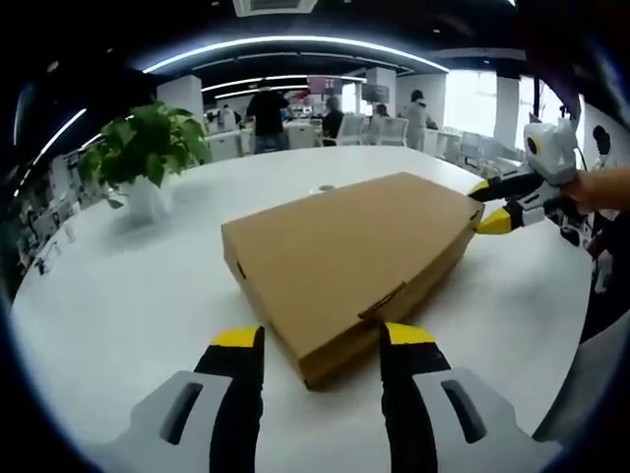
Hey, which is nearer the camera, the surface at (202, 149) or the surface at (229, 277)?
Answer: the surface at (229, 277)
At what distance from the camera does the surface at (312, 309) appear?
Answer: 10.8 cm or so.
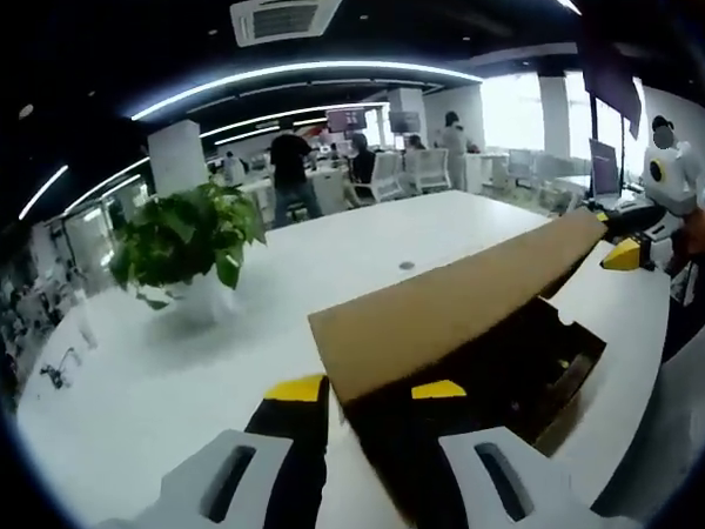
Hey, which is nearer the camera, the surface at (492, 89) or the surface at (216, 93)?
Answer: the surface at (216, 93)
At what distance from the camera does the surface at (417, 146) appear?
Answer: 308.6 cm or so.
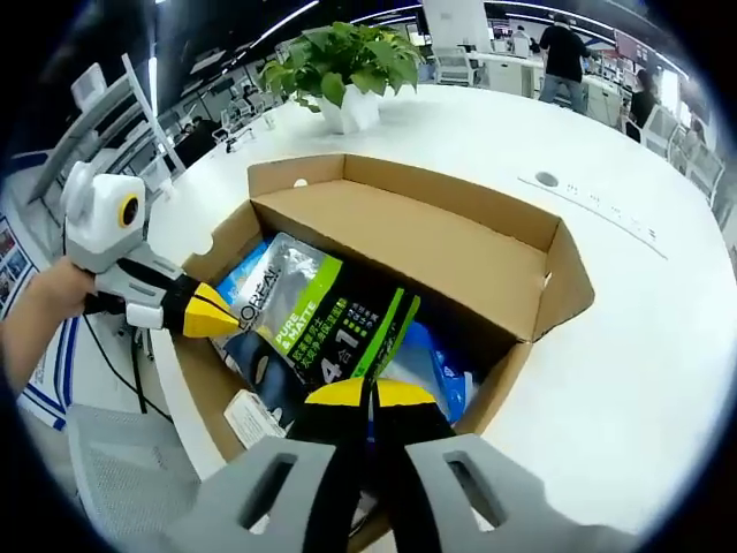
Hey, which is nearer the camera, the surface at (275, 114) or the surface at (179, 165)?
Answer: the surface at (275, 114)
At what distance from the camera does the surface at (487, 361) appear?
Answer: 12.5 cm or so.
